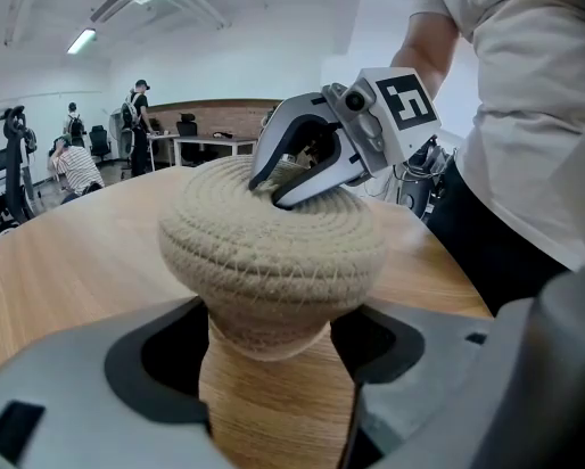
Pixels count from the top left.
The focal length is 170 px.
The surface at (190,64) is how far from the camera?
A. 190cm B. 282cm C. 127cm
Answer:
A. 190cm
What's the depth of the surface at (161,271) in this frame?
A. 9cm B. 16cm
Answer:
B. 16cm
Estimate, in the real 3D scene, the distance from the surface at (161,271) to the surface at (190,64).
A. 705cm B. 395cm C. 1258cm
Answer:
B. 395cm
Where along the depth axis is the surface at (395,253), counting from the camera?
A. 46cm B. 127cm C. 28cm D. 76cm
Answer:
C. 28cm
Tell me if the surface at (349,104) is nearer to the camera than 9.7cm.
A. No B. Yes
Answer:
A. No
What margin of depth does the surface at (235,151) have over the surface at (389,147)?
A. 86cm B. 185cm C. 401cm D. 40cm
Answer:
B. 185cm
